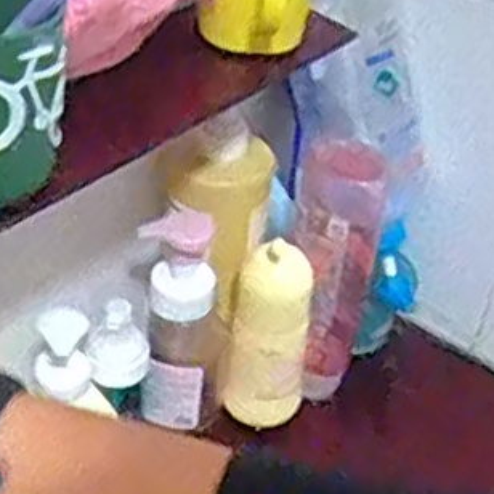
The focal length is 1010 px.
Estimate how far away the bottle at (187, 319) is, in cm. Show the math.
Opposite edges: (180, 206), (182, 431)
True span ≈ 16.3 cm
Span in pixels = √((182 − 180)² + (431 − 206)²) = 225 px
Distance = focal length × true span ÷ span in pixels = 1010 × 16.3 ÷ 225 = 73.2 cm
